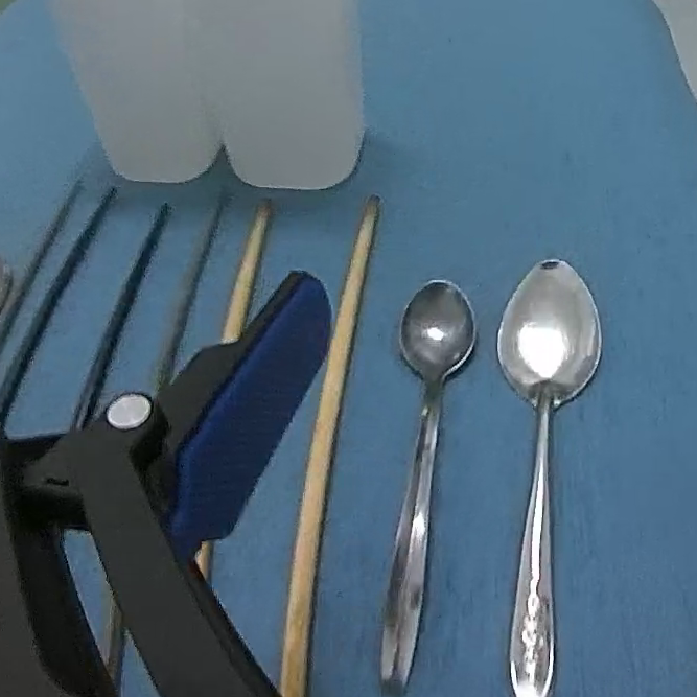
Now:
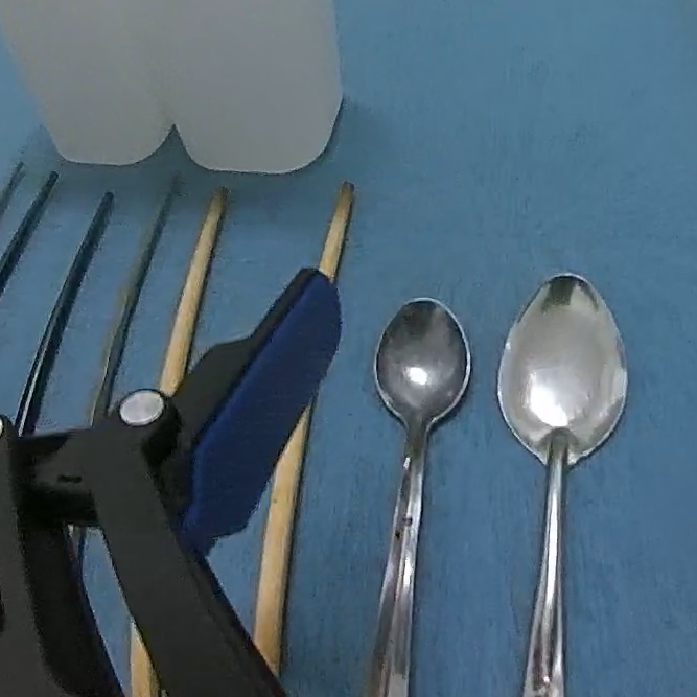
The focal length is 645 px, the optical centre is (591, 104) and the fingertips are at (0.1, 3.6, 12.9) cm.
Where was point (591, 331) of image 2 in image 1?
[573, 303]
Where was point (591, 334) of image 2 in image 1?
[572, 304]
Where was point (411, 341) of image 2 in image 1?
[429, 311]
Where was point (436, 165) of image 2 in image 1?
[447, 182]
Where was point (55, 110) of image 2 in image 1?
[115, 134]
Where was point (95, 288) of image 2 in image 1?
[155, 282]
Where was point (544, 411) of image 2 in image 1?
[534, 364]
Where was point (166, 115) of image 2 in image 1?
[217, 140]
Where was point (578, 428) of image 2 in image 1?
[561, 378]
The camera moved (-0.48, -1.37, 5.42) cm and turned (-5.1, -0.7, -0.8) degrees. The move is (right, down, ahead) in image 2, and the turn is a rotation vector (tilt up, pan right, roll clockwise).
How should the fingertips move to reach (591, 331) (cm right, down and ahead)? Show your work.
Same point in image 1: (573, 303)
Lens distortion: small
Without the rotation = (573, 303) rotated by (5.1, 0.7, 0.8) degrees = (579, 241)
Parallax in y = 241 − 331 = -90 px
Pixels from centre = 241 − 104 = 137 px
Depth = (focal length × move down − pixels from centre × move ahead) / parallax = (645 × (-1.37) − 137 × 5.42) / (-90) = (-883.65 − 742.54) / (-90) = -1626.19 / (-90) = 18.1 cm
Right of the camera ≈ 0.0 cm
Down from the camera ≈ 6.7 cm
Offset = (right, down, depth) − fingertips = (0.0, 6.7, 18.1) − (0.1, 3.6, 12.9) = (-0.1, 3.1, 5.2) cm
Between the fingers? no
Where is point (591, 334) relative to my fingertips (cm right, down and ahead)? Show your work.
Same point in image 1: (572, 304)
Lens distortion: small
Without the rotation = (572, 304) rotated by (5.1, 0.7, 0.8) degrees = (578, 242)
Parallax in y = 242 − 334 = -92 px
Pixels from centre = 242 − 104 = 138 px
Depth = (focal length × move down − pixels from centre × move ahead) / parallax = (645 × (-1.37) − 138 × 5.42) / (-92) = (-883.65 − 747.96) / (-92) = -1631.61 / (-92) = 17.7 cm
Right of the camera ≈ 0.0 cm
Down from the camera ≈ 6.6 cm
Offset = (right, down, depth) − fingertips = (0.0, 6.6, 17.7) − (0.1, 3.6, 12.9) = (-0.1, 3.0, 4.8) cm
Between the fingers? no
